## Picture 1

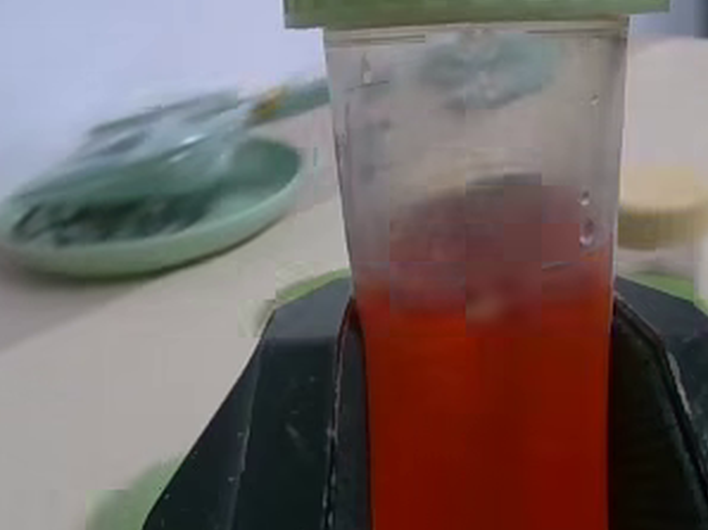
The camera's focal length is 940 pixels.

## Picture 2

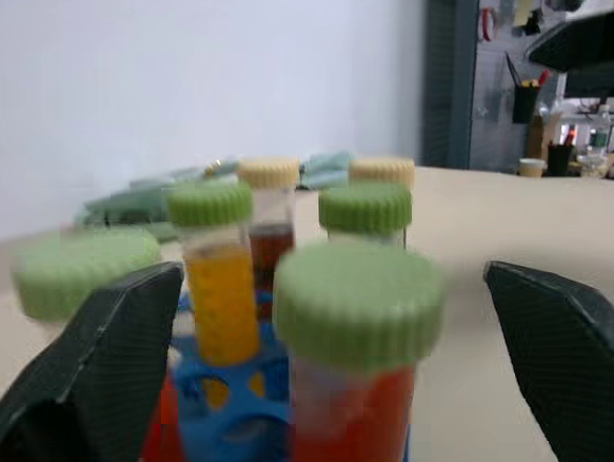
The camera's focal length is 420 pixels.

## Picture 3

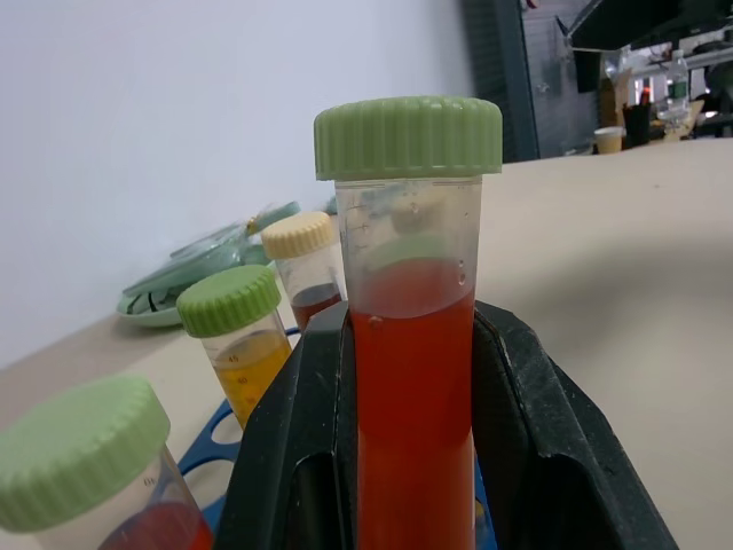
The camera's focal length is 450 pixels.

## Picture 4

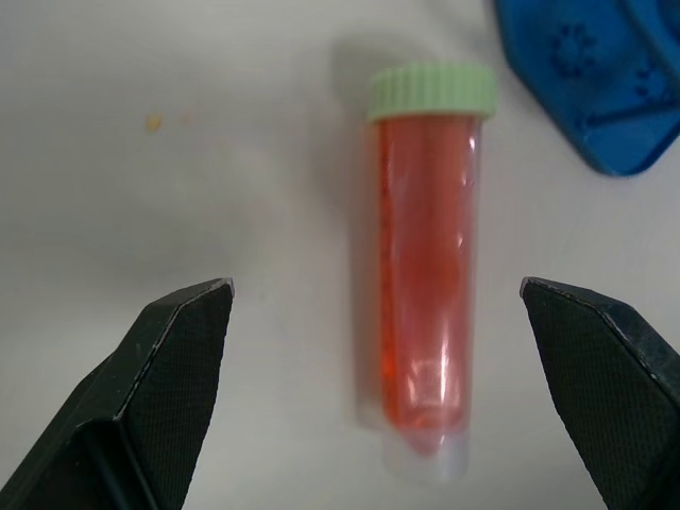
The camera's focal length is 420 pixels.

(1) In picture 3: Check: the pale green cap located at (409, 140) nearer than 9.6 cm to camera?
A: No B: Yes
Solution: B
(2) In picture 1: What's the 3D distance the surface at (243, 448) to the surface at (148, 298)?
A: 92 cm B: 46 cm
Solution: B
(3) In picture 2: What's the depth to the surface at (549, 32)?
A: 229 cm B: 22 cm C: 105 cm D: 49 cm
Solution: B
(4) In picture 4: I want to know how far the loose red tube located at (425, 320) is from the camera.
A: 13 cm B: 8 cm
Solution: A
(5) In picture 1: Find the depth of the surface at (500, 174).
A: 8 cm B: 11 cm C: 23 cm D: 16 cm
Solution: A
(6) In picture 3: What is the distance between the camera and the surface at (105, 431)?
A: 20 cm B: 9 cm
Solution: B
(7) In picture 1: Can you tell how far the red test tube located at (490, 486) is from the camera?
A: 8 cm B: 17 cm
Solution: A
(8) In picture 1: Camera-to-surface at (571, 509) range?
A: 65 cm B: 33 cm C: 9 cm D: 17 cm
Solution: C
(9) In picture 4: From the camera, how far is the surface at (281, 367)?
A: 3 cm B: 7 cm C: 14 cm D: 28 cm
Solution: C
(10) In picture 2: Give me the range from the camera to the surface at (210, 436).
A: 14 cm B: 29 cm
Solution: A
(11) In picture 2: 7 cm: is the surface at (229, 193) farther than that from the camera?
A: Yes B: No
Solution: A
